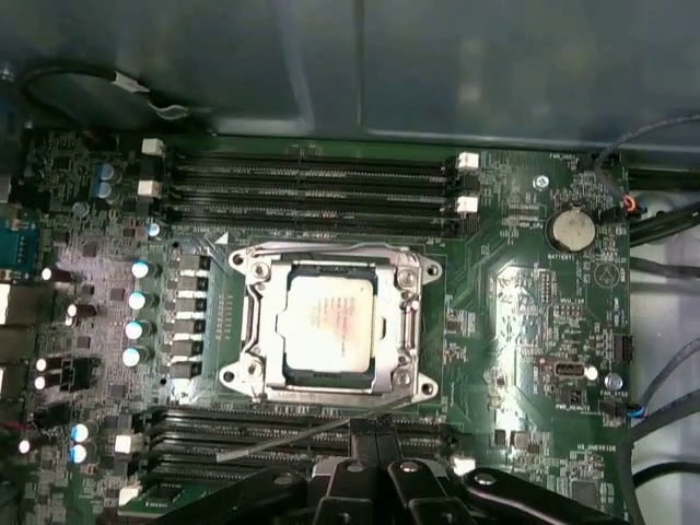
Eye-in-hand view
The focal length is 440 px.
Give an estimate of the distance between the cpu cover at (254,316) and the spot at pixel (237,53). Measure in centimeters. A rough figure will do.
11
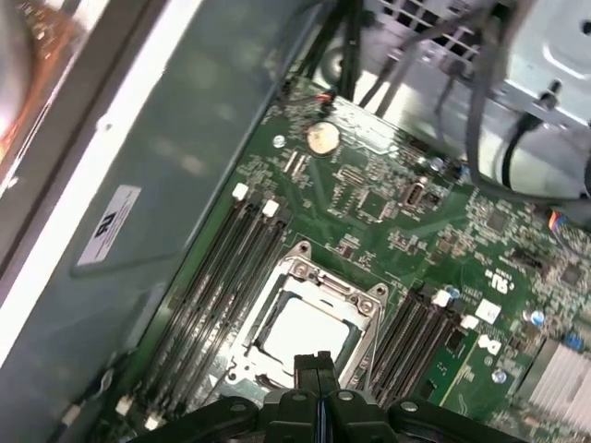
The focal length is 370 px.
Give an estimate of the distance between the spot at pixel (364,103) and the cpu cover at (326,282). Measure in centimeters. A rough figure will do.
12
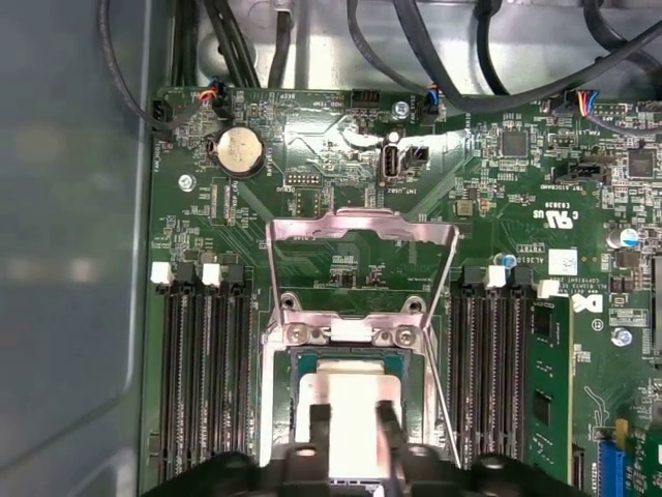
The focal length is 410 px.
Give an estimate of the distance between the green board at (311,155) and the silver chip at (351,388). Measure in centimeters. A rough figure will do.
10
